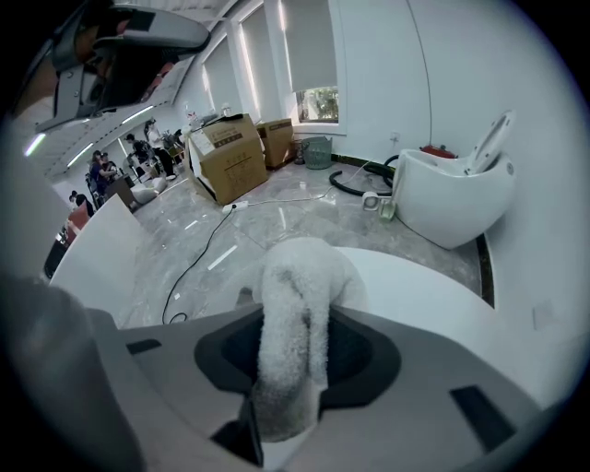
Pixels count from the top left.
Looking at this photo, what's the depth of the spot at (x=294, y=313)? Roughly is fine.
0.07 meters
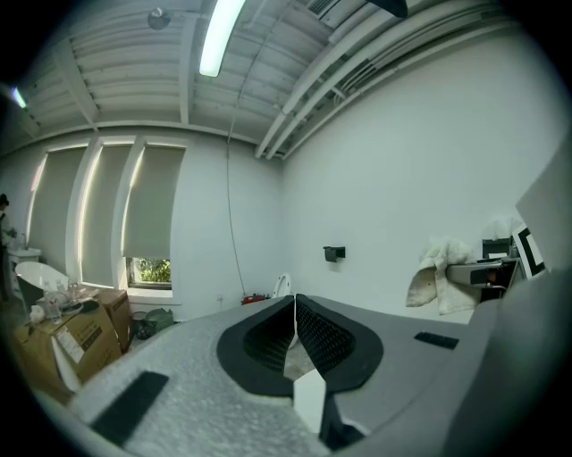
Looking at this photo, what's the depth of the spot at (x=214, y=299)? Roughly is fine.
1.52 meters
